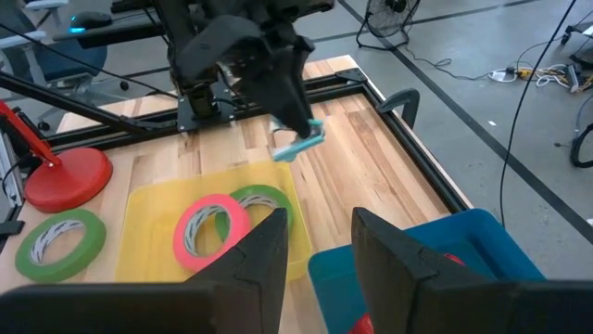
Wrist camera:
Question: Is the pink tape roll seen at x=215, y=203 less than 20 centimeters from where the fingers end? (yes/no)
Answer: No.

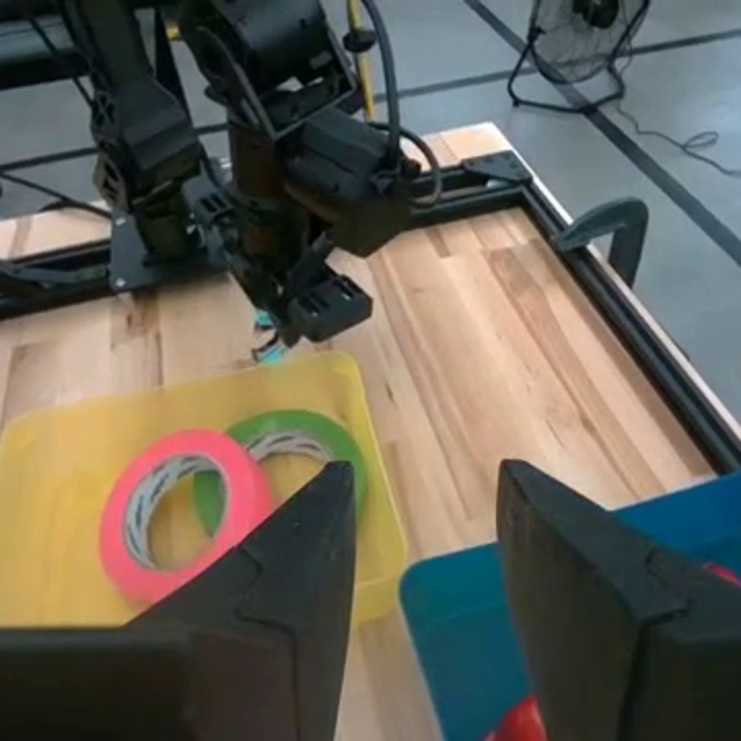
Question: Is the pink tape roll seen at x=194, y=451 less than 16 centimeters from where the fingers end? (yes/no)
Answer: No.

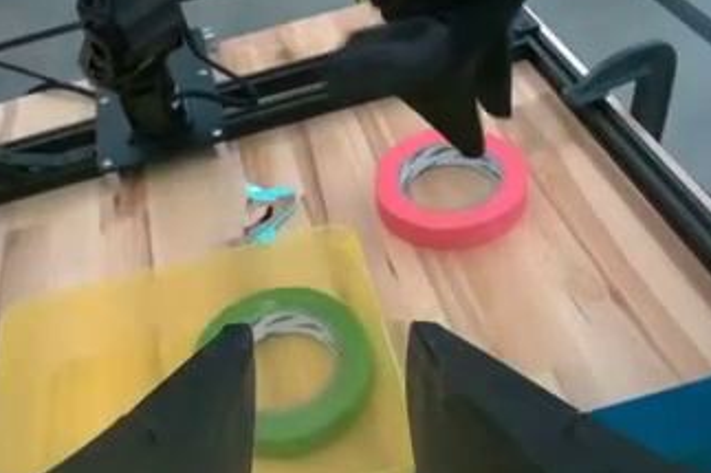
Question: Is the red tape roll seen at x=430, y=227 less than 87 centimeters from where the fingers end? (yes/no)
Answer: Yes.

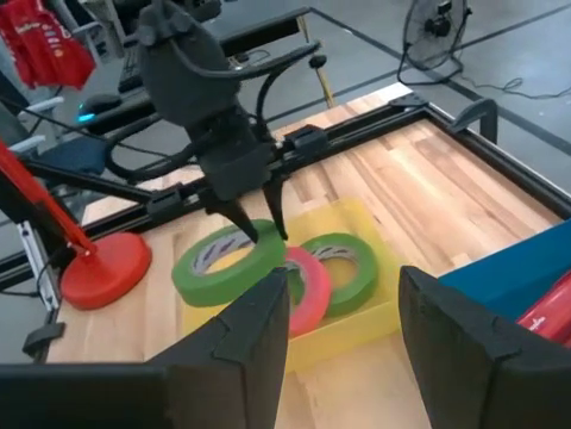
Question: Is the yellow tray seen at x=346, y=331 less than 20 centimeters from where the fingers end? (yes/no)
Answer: No.

